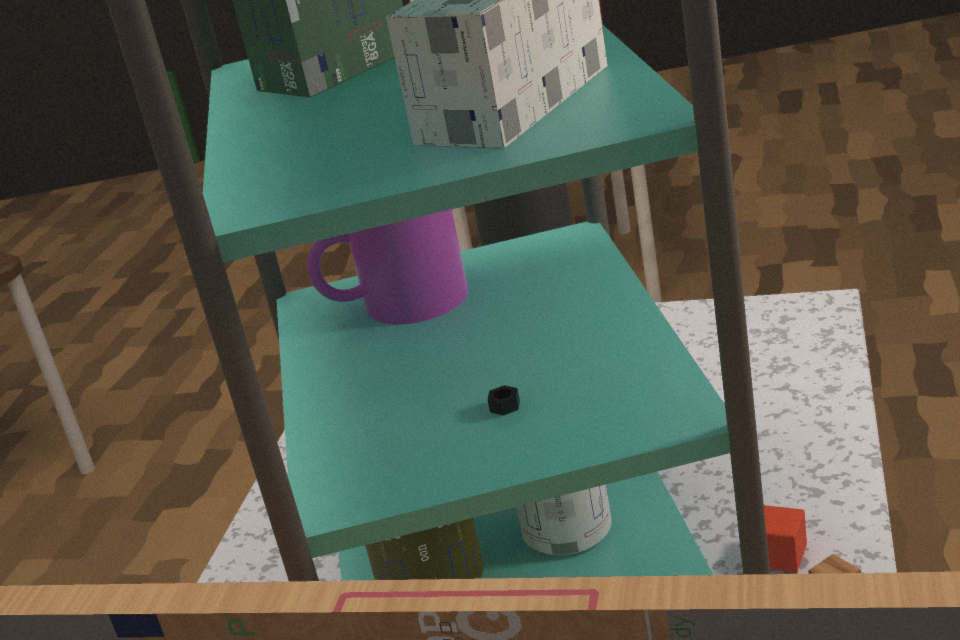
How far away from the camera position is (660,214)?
123.11 inches

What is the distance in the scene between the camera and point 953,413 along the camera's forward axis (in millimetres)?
2186

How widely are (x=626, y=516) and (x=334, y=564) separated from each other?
9.87 inches

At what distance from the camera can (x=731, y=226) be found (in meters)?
0.71

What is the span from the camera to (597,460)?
2.551 feet

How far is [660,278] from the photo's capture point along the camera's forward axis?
2.83 metres

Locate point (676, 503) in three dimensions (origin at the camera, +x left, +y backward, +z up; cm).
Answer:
(-16.5, -107.8, -15.4)

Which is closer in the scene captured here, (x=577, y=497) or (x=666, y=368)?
(x=666, y=368)

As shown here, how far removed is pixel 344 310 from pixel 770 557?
383 mm

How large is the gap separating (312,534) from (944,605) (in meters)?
0.40

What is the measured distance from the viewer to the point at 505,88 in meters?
0.70

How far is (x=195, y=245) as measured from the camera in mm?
662

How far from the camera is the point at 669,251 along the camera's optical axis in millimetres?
2937

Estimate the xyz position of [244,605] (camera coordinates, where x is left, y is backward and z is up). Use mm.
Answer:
(101, -549, -122)

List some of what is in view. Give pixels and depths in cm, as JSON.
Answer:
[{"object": "box", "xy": [491, 65], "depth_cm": 68.8}, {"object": "mug", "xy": [400, 269], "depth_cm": 96.2}]

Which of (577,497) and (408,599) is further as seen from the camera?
(577,497)

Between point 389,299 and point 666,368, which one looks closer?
point 666,368

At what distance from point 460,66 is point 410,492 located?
0.853 ft
